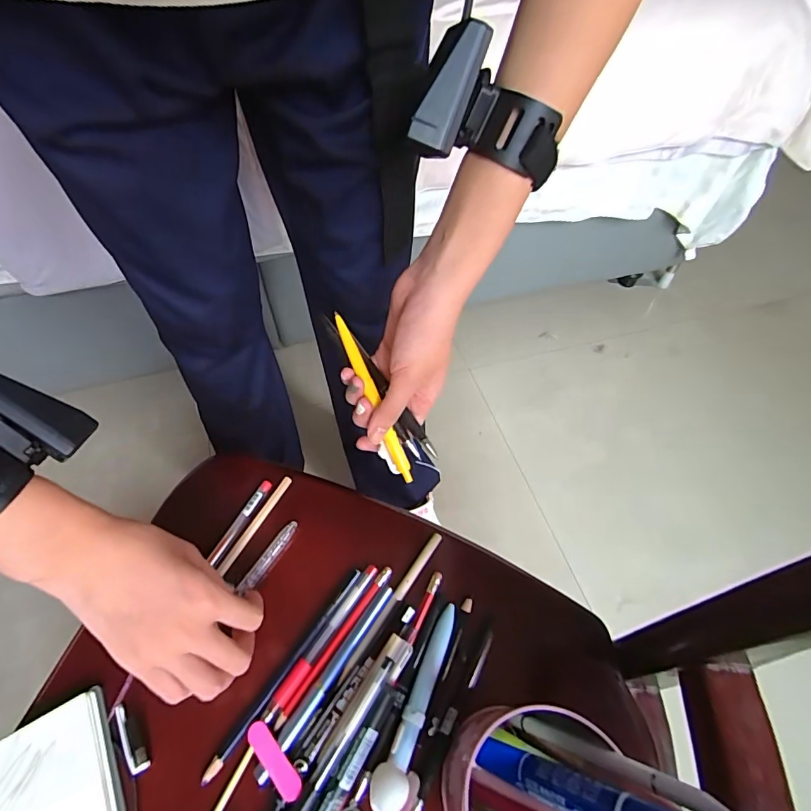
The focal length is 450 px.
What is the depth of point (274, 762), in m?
0.282
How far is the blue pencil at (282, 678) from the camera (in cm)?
31.9
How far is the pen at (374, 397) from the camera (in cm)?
34.2
